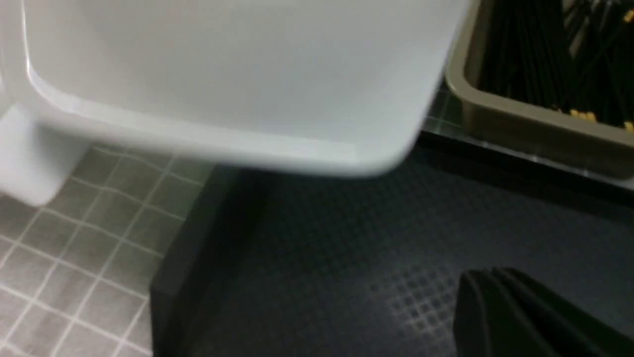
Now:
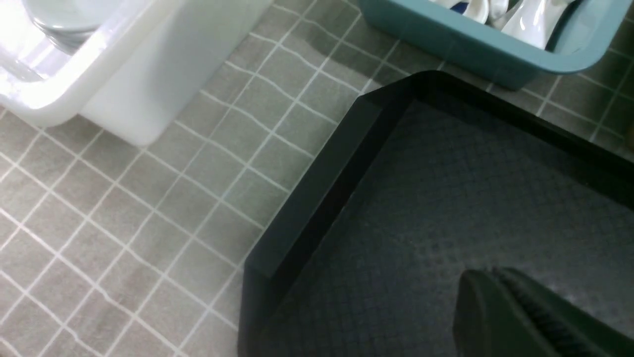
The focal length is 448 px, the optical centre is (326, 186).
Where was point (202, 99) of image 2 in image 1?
[95, 154]
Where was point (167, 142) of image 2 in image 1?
[65, 196]
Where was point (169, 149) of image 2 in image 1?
[67, 203]
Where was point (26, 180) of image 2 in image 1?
out of view
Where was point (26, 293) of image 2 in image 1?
out of view
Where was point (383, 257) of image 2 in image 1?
[279, 258]
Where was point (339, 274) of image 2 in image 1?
[242, 282]
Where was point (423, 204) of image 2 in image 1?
[308, 207]
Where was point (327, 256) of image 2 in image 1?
[229, 268]
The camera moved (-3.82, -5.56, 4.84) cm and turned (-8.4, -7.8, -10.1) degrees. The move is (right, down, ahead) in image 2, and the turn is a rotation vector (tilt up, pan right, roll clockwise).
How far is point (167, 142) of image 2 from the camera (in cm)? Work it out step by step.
Same point in image 1: (65, 196)
Lens distortion: small
Corrected for the turn = (65, 196) rotated by (8.4, 7.8, 10.1) degrees = (146, 93)
Shift in y = 93 - 142 = -49 px
Pixels from centre = 93 - 186 = -93 px
Depth = (focal length * move down - pixels from centre * move ahead) / shift = (448 * (-5.56) - (-93) * 4.84) / (-49) = (-2490.88 - (-450.12)) / (-49) = -2040.76 / (-49) = 41.6 cm
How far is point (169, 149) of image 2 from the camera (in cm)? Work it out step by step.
Same point in image 1: (67, 203)
Lens distortion: small
Corrected for the turn = (67, 203) rotated by (8.4, 7.8, 10.1) degrees = (147, 100)
Shift in y = 100 - 149 = -49 px
Pixels from centre = 100 - 186 = -86 px
Depth = (focal length * move down - pixels from centre * move ahead) / shift = (448 * (-5.56) - (-86) * 4.84) / (-49) = (-2490.88 - (-416.24)) / (-49) = -2074.64 / (-49) = 42.3 cm
